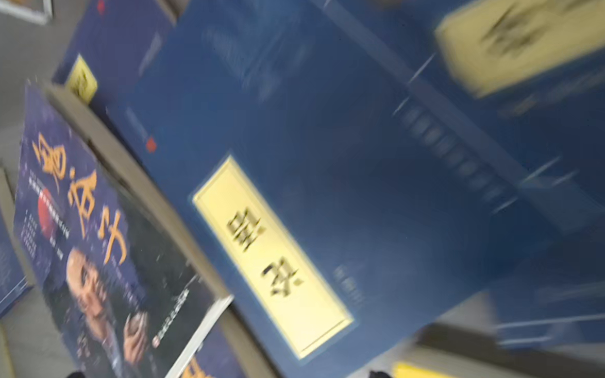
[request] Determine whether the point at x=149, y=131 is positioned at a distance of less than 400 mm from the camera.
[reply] yes
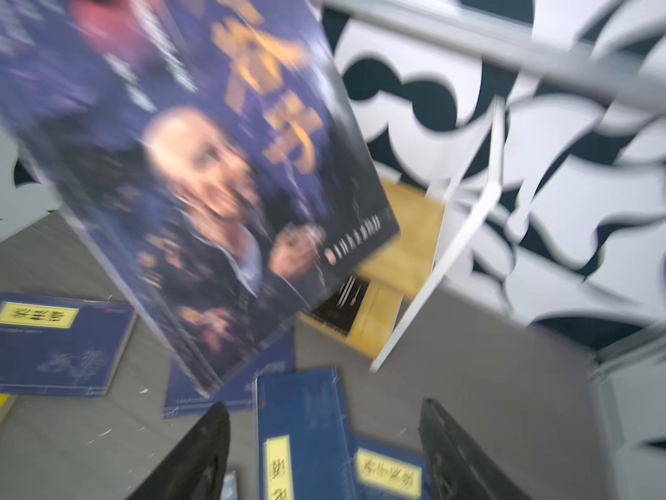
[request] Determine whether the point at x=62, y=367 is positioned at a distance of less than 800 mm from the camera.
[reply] yes
